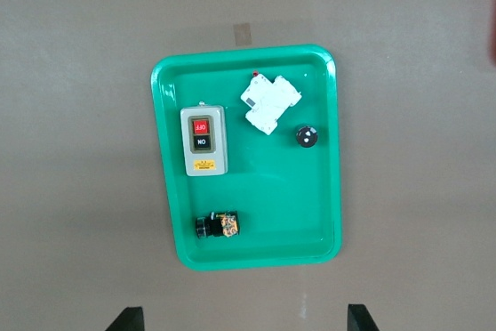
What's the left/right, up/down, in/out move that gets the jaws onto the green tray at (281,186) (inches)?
Right: 1.1 in, up: 0.8 in and forward: 15.4 in
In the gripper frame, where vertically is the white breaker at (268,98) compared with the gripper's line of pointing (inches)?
Up: 5.9 in
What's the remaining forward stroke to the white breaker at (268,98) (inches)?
About 13.2 in
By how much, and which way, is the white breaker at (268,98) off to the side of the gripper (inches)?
Right: 0.3 in
